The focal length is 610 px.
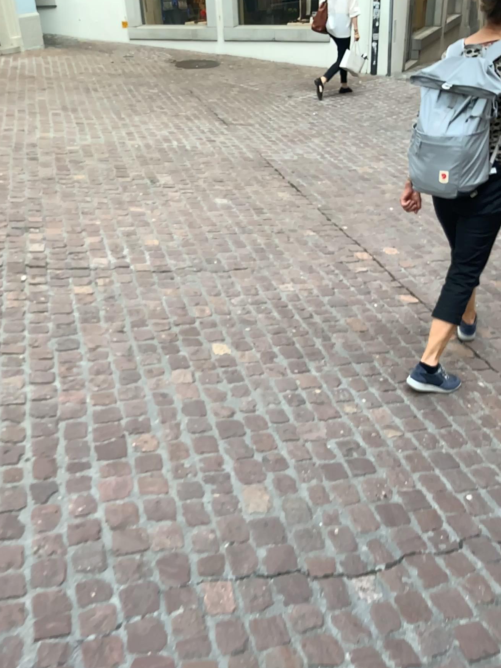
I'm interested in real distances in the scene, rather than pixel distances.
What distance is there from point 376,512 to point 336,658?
1.75 ft

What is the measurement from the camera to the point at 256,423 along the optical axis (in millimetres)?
2292

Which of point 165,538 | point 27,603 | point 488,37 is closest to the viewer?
point 27,603

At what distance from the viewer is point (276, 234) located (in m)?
3.90

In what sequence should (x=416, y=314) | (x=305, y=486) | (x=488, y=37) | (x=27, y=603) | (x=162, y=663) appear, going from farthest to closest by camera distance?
(x=416, y=314) > (x=488, y=37) > (x=305, y=486) > (x=27, y=603) > (x=162, y=663)

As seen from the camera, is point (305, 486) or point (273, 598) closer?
point (273, 598)

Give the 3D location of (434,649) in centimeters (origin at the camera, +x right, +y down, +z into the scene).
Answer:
(47, 80, 156)

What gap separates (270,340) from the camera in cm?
281

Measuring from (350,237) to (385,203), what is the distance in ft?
2.65

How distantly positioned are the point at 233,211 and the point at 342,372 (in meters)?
1.91

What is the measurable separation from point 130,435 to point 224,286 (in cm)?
126

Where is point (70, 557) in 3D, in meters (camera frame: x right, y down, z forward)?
(-0.50, 0.62, 1.70)

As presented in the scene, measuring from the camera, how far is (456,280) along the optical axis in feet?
8.06

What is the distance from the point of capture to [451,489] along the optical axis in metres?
2.07

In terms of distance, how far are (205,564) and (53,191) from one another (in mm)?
3266

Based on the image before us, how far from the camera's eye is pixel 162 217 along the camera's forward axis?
399 cm

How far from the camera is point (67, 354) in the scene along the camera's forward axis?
256 cm

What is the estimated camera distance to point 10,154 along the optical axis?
495 centimetres

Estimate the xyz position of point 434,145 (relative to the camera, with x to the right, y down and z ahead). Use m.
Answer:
(0.65, -0.67, 2.18)

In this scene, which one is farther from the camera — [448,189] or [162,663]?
[448,189]

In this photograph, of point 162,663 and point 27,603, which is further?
point 27,603

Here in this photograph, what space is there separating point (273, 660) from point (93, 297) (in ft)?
6.50

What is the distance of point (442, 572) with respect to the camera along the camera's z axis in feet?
5.81
